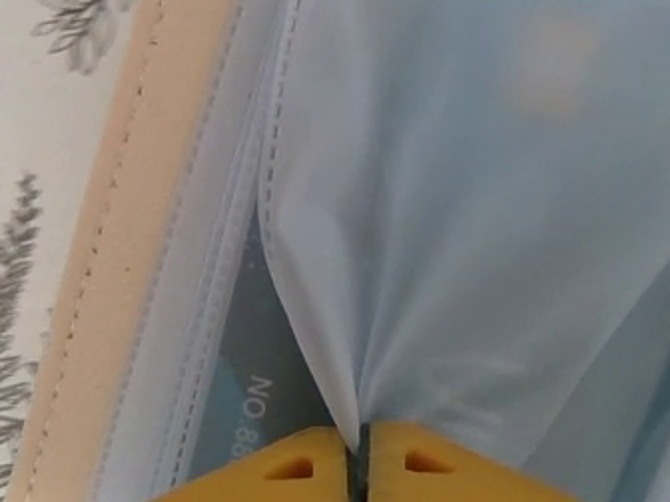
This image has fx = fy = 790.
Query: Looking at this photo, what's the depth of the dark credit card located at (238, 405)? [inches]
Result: 4.2
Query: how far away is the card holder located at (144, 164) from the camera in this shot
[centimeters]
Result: 10.1
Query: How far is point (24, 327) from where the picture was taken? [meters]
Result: 0.108
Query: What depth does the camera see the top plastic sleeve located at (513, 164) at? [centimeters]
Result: 9.3
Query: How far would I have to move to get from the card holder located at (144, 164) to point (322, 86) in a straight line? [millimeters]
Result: 26
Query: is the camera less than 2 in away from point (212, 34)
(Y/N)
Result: N
